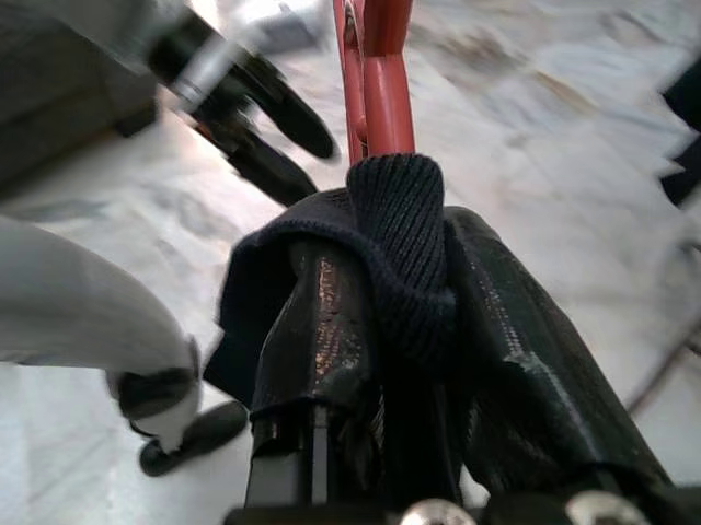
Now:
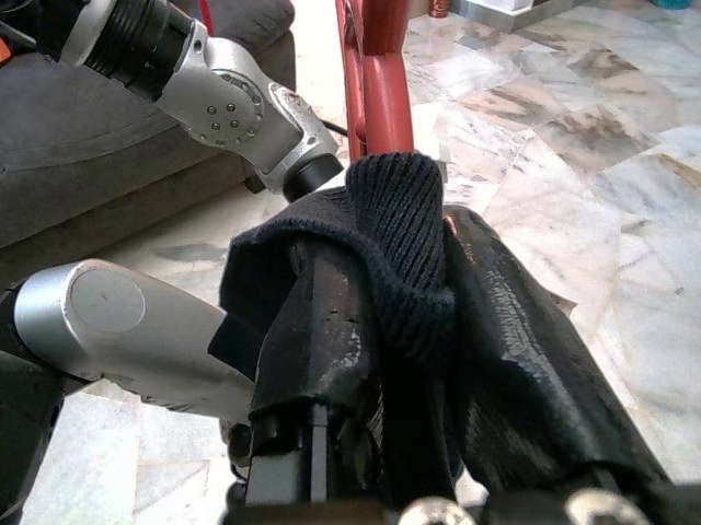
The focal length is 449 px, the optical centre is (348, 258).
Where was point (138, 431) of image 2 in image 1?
[24, 414]
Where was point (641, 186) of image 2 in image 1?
[521, 103]
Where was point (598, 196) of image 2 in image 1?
[484, 115]
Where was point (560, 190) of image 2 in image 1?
[449, 112]
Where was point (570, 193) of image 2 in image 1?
[458, 114]
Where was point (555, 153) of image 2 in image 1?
[442, 76]
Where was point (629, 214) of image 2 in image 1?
[512, 130]
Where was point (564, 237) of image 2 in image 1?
[456, 157]
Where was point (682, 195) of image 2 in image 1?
[556, 108]
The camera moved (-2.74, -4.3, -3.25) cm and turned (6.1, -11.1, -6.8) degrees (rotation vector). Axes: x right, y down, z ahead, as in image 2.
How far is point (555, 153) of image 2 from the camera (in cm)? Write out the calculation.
In image 1: (442, 76)
Lens distortion: small
Corrected for the turn = (442, 76) rotated by (-6.1, 11.1, 6.8) degrees = (552, 137)
Shift in y = 137 - 153 = -16 px
Pixels from centre = 137 - 258 = -121 px
Depth = (focal length · move down - pixels from centre · move ahead) / shift = (449 · (-4.3) - (-121) · (-3.25)) / (-16) = (-1930.7 - 393.25) / (-16) = -2323.95 / (-16) = 145.2 cm
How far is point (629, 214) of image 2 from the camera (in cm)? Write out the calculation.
In image 1: (512, 130)
Lens distortion: small
Corrected for the turn = (512, 130) rotated by (-6.1, 11.1, 6.8) degrees = (627, 197)
Shift in y = 197 - 214 = -17 px
Pixels from centre = 197 - 258 = -61 px
Depth = (focal length · move down - pixels from centre · move ahead) / shift = (449 · (-4.3) - (-61) · (-3.25)) / (-17) = (-1930.7 - 198.25) / (-17) = -2128.95 / (-17) = 125.2 cm
